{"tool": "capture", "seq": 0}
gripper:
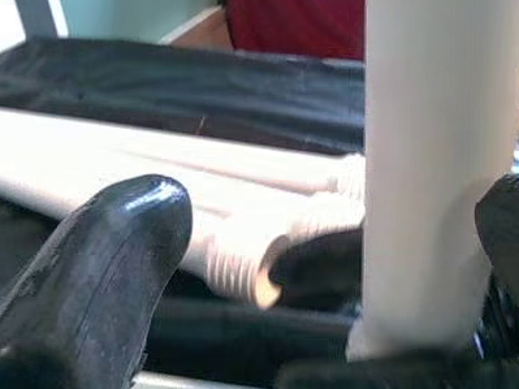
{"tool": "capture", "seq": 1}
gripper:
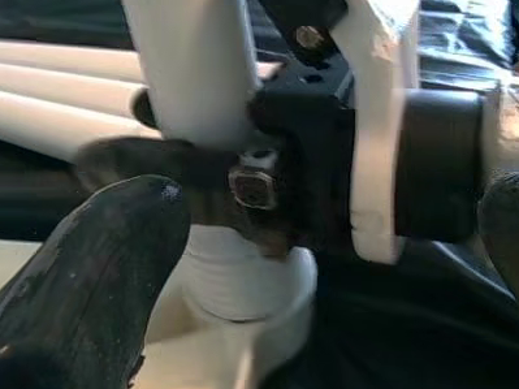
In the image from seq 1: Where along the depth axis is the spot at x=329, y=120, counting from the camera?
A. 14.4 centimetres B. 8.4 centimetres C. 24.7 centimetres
A. 14.4 centimetres
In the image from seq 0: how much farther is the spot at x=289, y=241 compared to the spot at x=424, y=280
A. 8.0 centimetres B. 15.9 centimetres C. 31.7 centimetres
B. 15.9 centimetres
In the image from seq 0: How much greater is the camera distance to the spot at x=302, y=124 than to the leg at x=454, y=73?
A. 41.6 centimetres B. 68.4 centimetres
A. 41.6 centimetres
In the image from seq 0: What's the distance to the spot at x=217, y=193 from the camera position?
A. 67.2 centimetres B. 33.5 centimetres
B. 33.5 centimetres
